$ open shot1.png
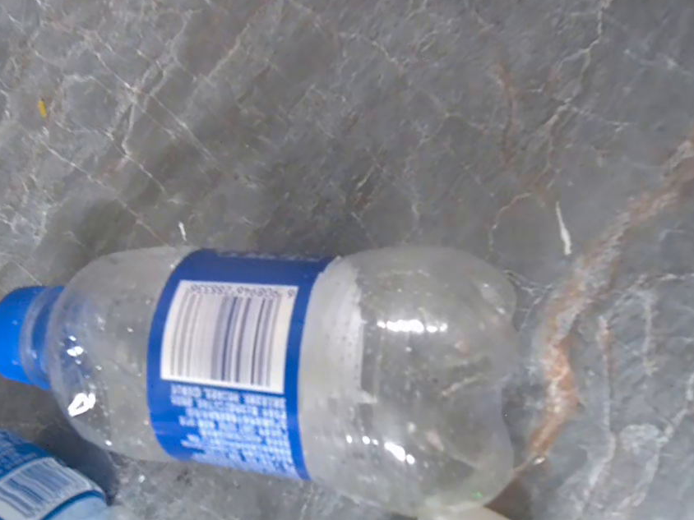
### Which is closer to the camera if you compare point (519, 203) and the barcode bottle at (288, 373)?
The barcode bottle at (288, 373)

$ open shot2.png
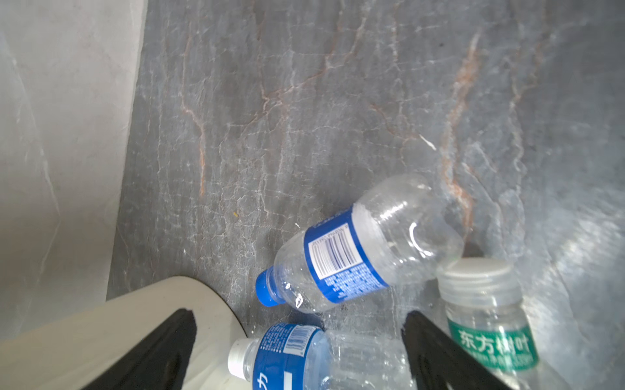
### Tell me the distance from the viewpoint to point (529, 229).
14.2 cm

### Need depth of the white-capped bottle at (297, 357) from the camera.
16.7 cm

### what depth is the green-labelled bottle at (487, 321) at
12.3 cm

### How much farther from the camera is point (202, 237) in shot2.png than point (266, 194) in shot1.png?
8.3 cm

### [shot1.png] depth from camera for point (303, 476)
13.5 cm

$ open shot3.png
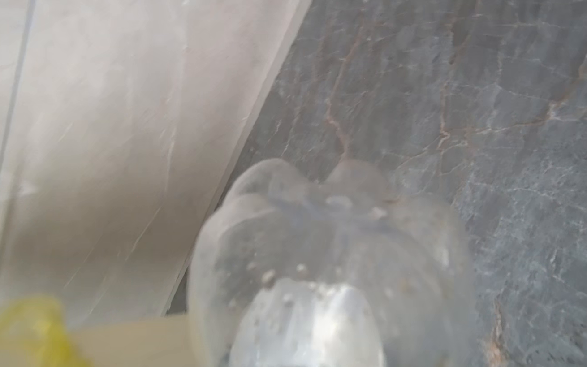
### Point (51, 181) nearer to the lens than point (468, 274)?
Nope

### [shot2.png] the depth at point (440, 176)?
16.1 cm

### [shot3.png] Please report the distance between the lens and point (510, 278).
19.9 cm

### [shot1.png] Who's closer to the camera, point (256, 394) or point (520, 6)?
Point (256, 394)

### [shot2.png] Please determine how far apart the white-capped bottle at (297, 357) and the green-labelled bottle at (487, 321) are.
12.6 cm

